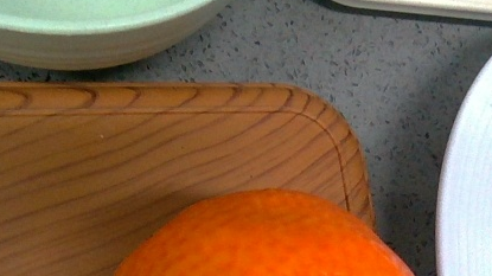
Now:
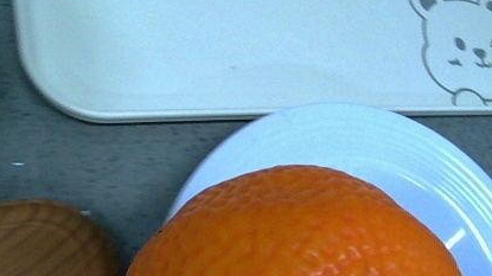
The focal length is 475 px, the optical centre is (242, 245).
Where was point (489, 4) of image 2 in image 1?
out of view
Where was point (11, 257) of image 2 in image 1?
[267, 145]
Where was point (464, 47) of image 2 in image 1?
out of view
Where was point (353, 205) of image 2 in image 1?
moved
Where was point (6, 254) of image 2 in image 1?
[262, 141]
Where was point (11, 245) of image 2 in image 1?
[266, 132]
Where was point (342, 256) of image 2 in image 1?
moved
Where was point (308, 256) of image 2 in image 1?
moved
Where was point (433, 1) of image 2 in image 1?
out of view
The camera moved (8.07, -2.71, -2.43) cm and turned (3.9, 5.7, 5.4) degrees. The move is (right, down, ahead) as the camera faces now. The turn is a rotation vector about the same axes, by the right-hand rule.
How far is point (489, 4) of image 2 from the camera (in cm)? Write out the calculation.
Same point in image 1: out of view, so can't triangulate
Depth ≈ 37.5 cm
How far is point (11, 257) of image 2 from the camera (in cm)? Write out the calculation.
Same point in image 1: (267, 145)
Lens distortion: small
Corrected for the turn = (267, 145) rotated by (-3.9, -5.7, -5.4) degrees = (212, 179)
Parallax in x = 212 - 11 = 201 px
Pixels from centre = 212 - 242 = -30 px
Depth = (focal length × move right - pixels from centre × move ahead) / parallax = (475 × 8.07 - (-30) × (-2.43)) / 201 = (3833.25 - 72.9) / 201 = 3760.35 / 201 = 18.7 cm
